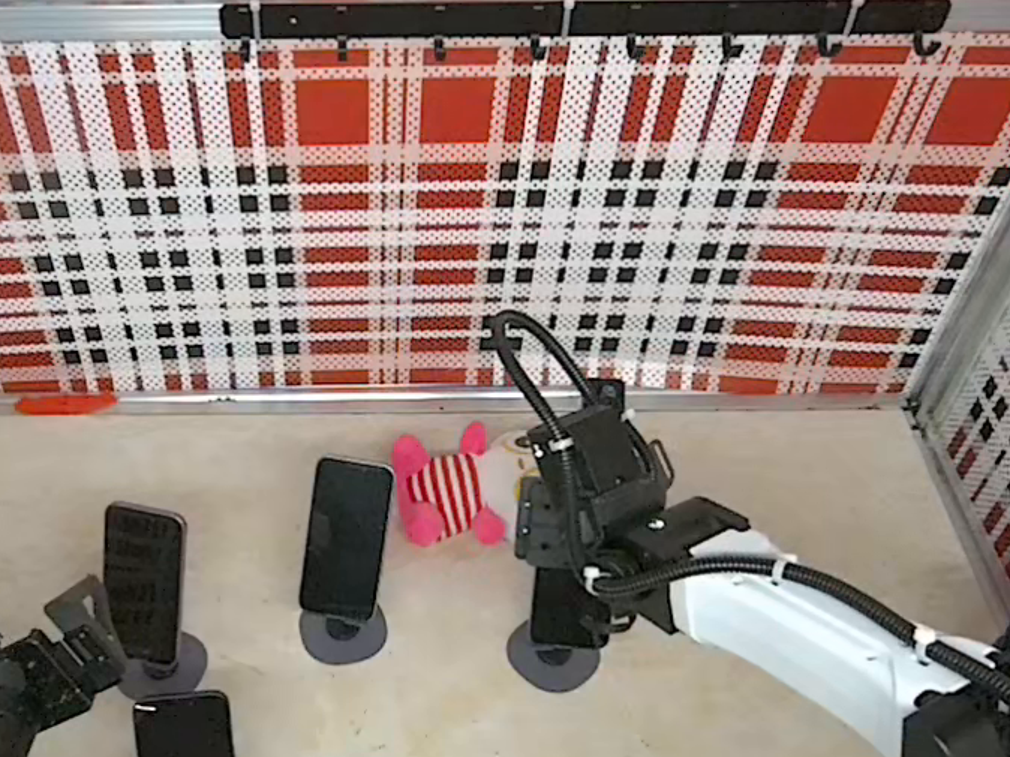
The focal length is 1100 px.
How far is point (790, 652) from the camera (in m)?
0.586
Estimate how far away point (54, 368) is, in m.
1.259
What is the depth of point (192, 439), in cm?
120.5
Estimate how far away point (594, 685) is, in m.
1.008
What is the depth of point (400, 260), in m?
1.155
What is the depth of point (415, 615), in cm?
105.8
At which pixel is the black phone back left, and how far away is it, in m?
(146, 547), 0.924 m
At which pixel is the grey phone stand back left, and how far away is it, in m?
(186, 676), 1.013 m
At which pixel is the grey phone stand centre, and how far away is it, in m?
(555, 669), 1.018 m
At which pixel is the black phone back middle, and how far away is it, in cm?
(340, 567), 96.4 cm
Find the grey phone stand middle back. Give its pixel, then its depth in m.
(328, 637), 1.038 m
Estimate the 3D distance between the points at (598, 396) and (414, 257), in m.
0.392
